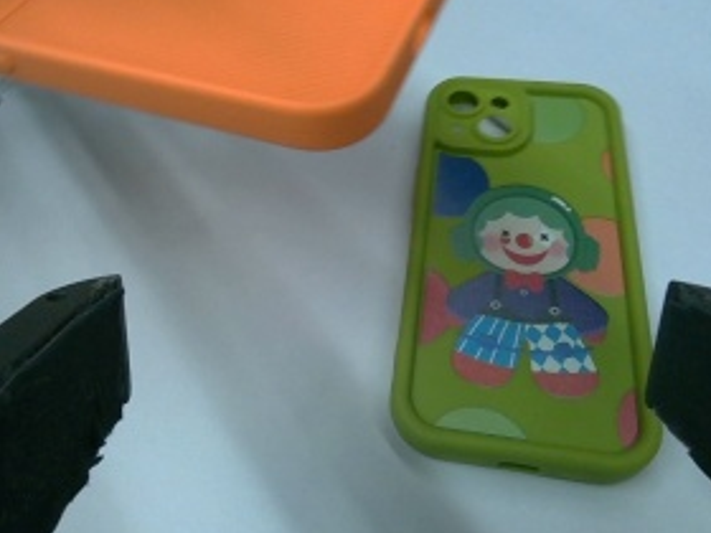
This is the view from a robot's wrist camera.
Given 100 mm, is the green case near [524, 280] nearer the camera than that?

no

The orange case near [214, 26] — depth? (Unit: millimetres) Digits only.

139

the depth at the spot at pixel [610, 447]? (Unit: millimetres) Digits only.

155

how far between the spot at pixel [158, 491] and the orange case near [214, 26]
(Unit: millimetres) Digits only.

135

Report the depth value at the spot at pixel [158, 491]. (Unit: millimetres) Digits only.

166

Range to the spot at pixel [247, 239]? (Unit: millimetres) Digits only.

210

